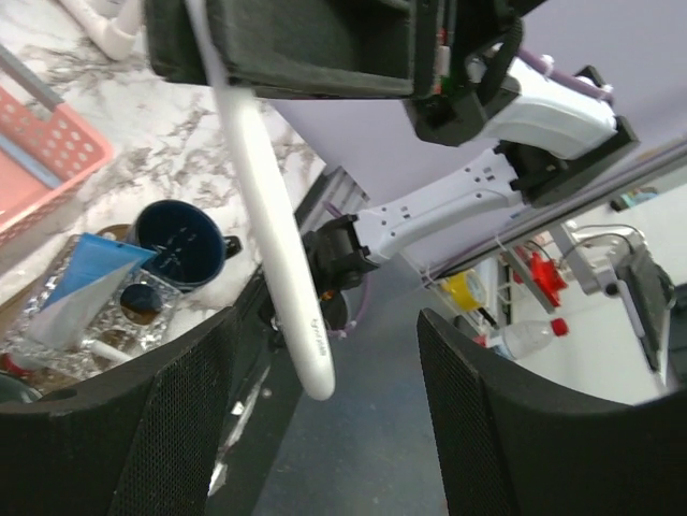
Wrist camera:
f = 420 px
<question>I need to line up with the mug at (191, 247). How far sideways? Answer in inches. Round it. Just the number. Positive means left.</question>
<answer>+6</answer>
<question>How far would the fingers have to move in a straight line to touch the pink basket at (62, 142)? Answer in inches. Round it. Just the number.</question>
<answer>16</answer>
<question>How far forward until the jaws are level with the mug at (191, 247)? Answer in inches. Round it. Just the number.</question>
<answer>8</answer>
